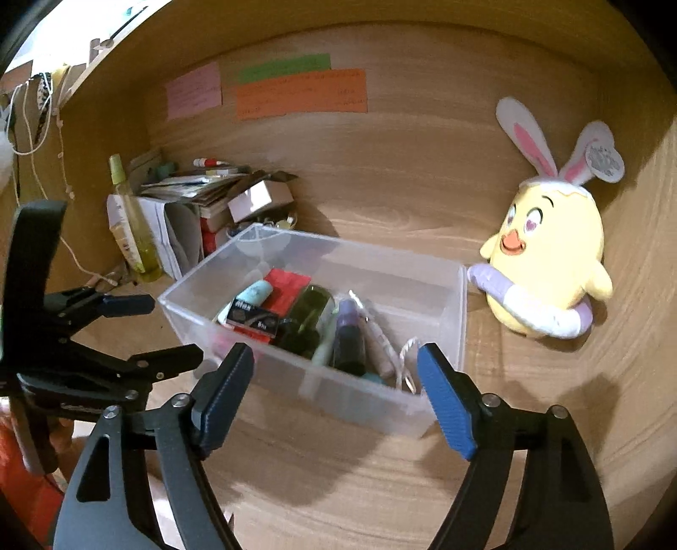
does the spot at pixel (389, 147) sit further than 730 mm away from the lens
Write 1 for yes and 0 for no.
0
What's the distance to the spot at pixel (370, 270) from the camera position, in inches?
11 in.
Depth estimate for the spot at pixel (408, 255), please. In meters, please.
0.26 m.
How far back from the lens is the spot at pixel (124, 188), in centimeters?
28 cm.
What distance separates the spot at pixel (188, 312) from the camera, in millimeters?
197 mm.
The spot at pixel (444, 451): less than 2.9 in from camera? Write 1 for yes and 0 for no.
0
